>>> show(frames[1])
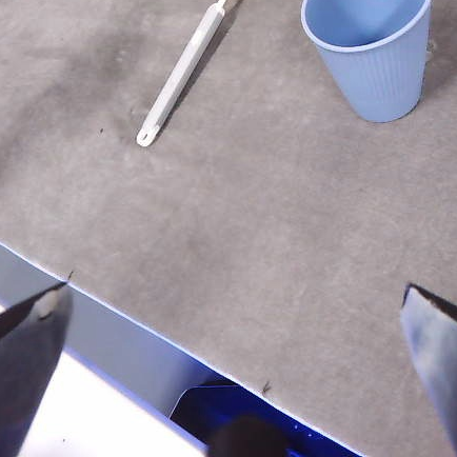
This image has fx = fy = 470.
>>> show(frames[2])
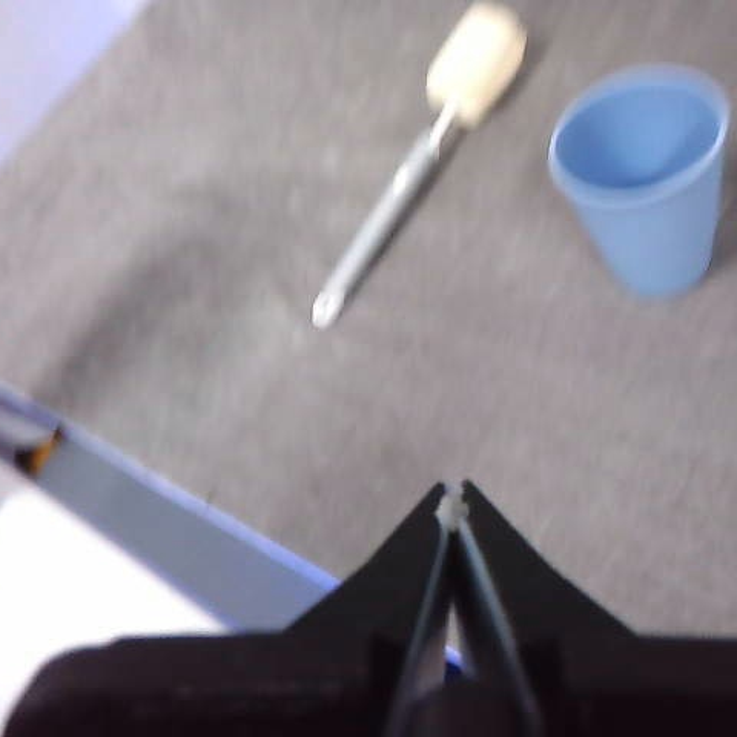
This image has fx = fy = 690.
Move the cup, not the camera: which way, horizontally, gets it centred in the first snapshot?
left
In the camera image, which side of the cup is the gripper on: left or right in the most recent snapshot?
left
